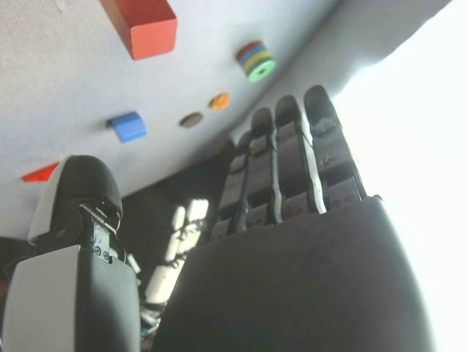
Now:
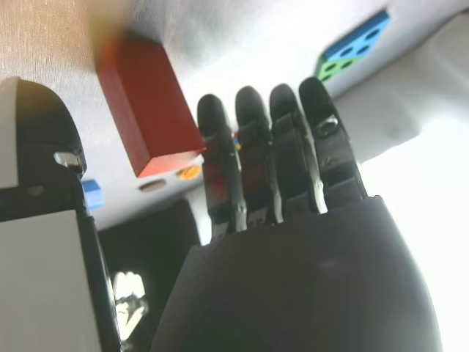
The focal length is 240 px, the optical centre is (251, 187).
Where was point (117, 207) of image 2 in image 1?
[170, 148]
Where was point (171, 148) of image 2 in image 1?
[146, 19]
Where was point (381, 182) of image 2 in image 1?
[421, 65]
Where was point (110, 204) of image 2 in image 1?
[161, 143]
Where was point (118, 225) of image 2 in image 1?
[179, 171]
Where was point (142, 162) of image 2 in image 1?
[128, 38]
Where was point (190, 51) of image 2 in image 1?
out of view
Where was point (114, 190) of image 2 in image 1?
[158, 125]
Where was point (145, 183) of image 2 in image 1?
[183, 118]
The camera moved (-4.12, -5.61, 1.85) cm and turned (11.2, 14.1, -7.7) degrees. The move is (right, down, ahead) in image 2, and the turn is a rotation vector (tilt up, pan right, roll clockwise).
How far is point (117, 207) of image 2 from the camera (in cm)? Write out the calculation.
In image 1: (170, 148)
Lens distortion: small
With the camera's turn undone = (170, 148) rotated by (-11.2, -14.1, 7.7) degrees = (103, 178)
Disparity in y = 178 - 207 = -29 px
Pixels from centre = 178 - 187 = -9 px
Depth = (focal length * move down - pixels from centre * move ahead) / disparity = (240 * (-5.61) - (-9) * 1.85) / (-29) = (-1346.4 - (-16.65)) / (-29) = -1329.75 / (-29) = 45.9 cm
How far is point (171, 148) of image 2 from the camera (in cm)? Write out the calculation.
In image 1: (146, 19)
Lens distortion: small
With the camera's turn undone = (146, 19) rotated by (-11.2, -14.1, 7.7) degrees = (107, 49)
Disparity in y = 49 - 148 = -99 px
Pixels from centre = 49 - 187 = -138 px
Depth = (focal length * move down - pixels from centre * move ahead) / disparity = (240 * (-5.61) - (-138) * 1.85) / (-99) = (-1346.4 - (-255.3)) / (-99) = -1091.1 / (-99) = 11.0 cm
